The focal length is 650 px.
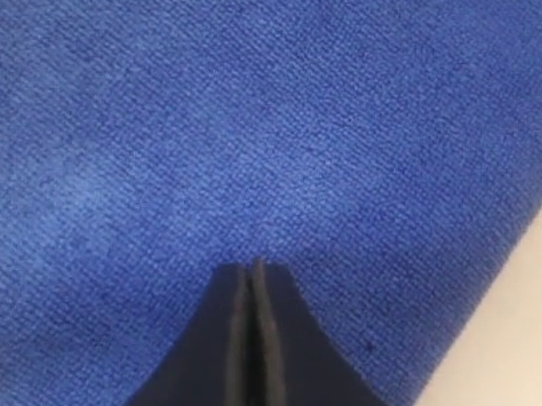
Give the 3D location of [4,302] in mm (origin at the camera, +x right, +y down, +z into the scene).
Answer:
(-49, 18, 122)

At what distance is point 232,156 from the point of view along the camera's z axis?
13.6 cm

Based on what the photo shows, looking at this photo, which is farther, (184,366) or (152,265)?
(152,265)

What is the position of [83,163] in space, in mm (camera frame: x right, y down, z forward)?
(-37, -8, 129)

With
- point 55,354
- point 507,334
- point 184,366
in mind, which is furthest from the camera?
point 507,334

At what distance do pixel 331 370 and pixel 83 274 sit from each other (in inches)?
2.39

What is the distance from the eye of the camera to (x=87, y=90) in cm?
13.2

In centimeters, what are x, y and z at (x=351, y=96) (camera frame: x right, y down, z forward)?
(1.8, -2.3, 14.3)

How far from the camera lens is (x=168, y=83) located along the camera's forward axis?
13.5 centimetres

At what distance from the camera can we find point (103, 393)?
0.125 metres

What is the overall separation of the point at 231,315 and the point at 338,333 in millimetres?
47

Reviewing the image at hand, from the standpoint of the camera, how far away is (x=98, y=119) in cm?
13.1

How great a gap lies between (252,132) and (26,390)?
0.214 feet

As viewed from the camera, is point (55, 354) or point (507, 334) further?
point (507, 334)

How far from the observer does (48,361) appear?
12.4cm

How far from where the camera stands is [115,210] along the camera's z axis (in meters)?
0.129

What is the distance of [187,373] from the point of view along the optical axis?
0.083 meters

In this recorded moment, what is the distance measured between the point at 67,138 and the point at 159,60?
0.025 metres

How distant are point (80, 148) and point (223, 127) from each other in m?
0.029

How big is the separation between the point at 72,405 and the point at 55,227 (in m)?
0.032

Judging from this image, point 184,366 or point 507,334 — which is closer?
point 184,366

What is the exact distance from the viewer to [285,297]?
0.103m

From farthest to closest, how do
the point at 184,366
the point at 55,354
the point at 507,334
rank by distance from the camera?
the point at 507,334 > the point at 55,354 > the point at 184,366
